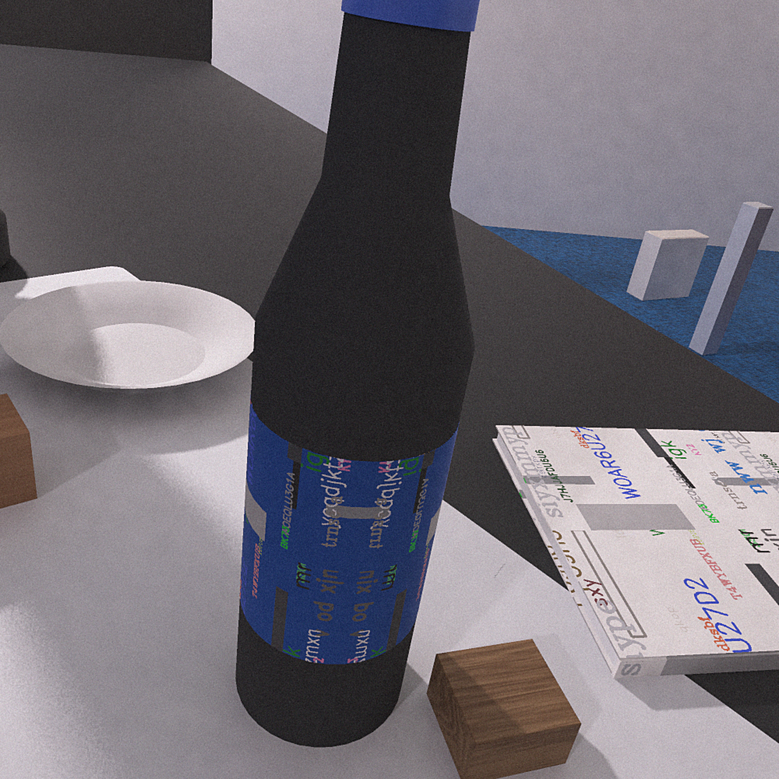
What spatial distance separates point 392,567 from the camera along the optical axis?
0.21 meters

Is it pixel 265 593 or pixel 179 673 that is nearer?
pixel 265 593

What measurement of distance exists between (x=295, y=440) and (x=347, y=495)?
0.02 meters

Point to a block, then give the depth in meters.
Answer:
[501,710], 0.240 meters

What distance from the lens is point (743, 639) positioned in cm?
30.0

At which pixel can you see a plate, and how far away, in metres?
[128,335], 0.465 metres

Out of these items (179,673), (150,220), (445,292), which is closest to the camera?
(445,292)

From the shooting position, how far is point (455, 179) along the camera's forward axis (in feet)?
10.58

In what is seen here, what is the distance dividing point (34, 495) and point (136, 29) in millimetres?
1472

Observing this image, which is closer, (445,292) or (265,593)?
(445,292)

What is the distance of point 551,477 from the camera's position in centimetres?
38.2

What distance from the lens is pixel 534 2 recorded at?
2918 millimetres

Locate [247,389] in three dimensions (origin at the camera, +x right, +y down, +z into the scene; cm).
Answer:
(-8.3, 0.0, 43.5)

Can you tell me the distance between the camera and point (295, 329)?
180 millimetres

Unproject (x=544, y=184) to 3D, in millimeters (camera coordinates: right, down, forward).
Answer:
(691, -912, 3302)

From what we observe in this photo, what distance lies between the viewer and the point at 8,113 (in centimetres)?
94.9

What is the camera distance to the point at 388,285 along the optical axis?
173mm

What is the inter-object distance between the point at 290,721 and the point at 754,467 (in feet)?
1.00

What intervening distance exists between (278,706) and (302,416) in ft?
0.36
